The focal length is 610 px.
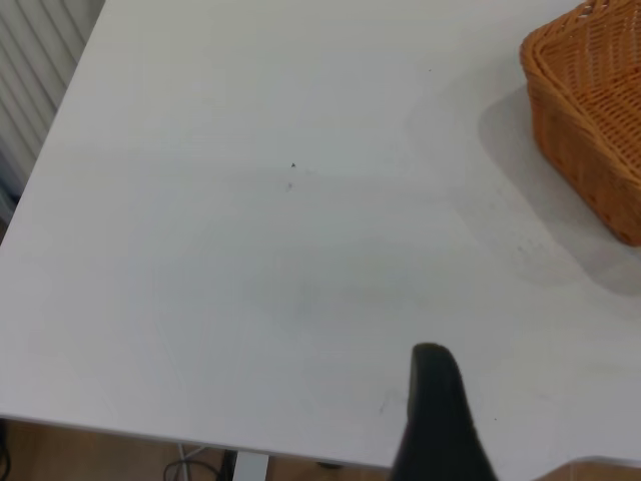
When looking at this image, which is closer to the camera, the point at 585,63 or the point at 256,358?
the point at 256,358

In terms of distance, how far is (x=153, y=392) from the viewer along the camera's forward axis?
1.384ft

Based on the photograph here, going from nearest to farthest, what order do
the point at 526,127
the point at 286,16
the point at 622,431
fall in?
the point at 622,431
the point at 526,127
the point at 286,16

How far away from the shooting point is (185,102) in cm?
54.2

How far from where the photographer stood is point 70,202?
0.493 m

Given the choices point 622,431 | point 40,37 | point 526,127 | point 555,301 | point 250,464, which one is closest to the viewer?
point 622,431

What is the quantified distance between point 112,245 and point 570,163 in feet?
1.177

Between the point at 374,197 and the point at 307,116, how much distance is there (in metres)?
0.100

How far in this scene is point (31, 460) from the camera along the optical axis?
111.9 cm

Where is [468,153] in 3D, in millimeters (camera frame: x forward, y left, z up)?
(519, -119, 79)

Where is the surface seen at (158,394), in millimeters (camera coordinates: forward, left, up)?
(421, 115, -100)

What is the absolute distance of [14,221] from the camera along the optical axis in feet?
1.590

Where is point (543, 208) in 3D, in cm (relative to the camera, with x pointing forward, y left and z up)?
(49.3, -17.2, 3.1)

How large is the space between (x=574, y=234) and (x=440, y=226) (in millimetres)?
103

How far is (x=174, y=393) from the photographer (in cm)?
42.1

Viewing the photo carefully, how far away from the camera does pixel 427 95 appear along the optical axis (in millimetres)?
548

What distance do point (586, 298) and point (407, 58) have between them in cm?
26.7

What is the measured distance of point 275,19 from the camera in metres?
0.590

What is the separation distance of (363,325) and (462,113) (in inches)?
8.58

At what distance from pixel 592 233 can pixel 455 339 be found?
0.144 meters

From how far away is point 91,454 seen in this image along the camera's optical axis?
112.1 cm

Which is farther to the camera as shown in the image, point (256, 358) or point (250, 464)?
point (250, 464)

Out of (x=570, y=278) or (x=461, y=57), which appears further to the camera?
(x=461, y=57)
